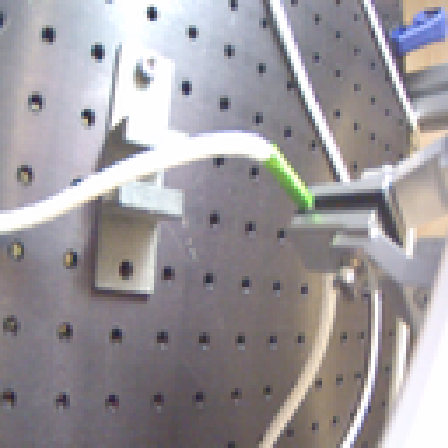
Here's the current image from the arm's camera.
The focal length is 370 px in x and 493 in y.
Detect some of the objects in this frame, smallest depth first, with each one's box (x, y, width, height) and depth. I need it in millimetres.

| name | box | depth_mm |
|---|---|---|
| metal bracket | [94, 46, 88, 248] | 168 |
| blue plastic clamp | [388, 7, 60, 49] | 289 |

